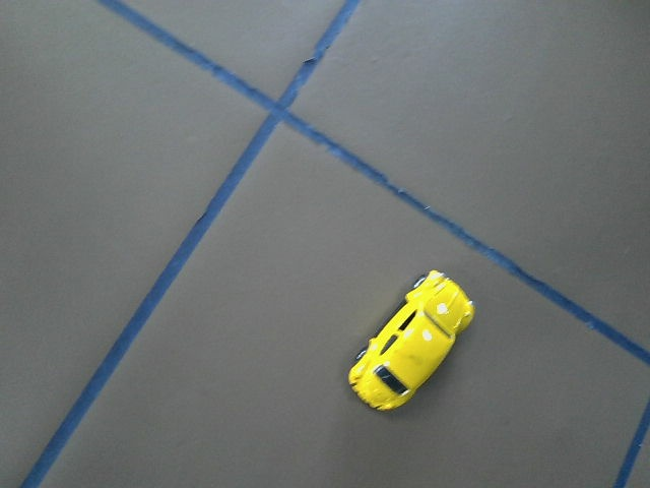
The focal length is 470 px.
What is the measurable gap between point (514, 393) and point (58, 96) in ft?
1.34

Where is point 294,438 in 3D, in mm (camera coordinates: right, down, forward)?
(-23, 138, 339)

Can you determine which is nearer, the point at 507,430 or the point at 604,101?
the point at 507,430

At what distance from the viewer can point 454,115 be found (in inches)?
15.38

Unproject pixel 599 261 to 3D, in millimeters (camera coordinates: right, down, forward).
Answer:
(232, 13, 399)

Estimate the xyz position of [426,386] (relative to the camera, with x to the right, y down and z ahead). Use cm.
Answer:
(7.7, 10.7, 36.0)

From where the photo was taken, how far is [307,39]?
14.72 inches

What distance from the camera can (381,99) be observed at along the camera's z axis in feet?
1.25

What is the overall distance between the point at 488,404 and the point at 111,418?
27.5 centimetres

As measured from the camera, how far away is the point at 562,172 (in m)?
0.40

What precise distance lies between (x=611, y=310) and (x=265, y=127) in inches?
12.69

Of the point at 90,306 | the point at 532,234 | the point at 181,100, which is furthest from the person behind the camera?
the point at 532,234

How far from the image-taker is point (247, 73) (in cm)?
36.2

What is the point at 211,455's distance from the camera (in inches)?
12.88

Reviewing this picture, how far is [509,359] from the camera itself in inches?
14.73

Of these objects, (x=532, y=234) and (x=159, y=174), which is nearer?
(x=159, y=174)

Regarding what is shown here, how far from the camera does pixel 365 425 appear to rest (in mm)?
349

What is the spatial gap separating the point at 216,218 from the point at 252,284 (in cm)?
5.5

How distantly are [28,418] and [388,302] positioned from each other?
25.9 centimetres

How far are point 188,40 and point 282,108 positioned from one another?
0.09 metres

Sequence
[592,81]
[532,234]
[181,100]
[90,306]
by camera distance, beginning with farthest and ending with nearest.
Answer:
[592,81]
[532,234]
[181,100]
[90,306]

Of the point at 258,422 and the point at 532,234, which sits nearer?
the point at 258,422

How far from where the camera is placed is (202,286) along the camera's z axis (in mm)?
339
